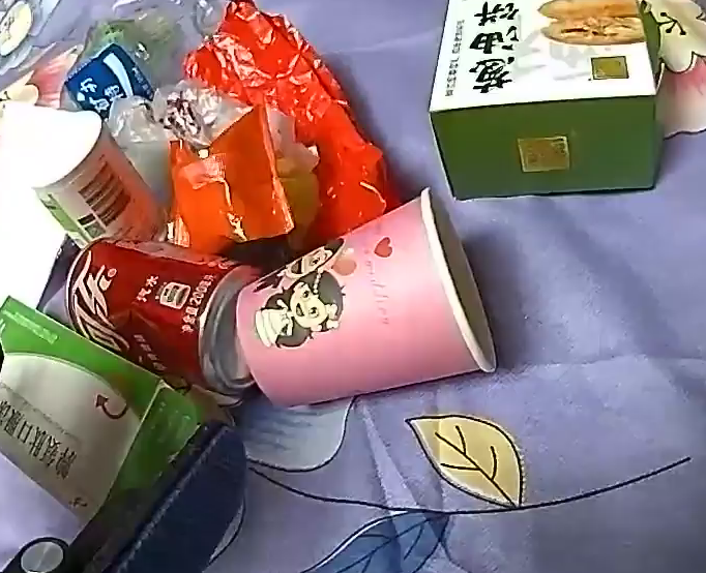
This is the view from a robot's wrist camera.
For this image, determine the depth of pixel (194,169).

27.9 cm

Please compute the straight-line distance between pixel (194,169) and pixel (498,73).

14.1 cm

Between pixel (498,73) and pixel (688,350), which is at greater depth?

Pixel (498,73)

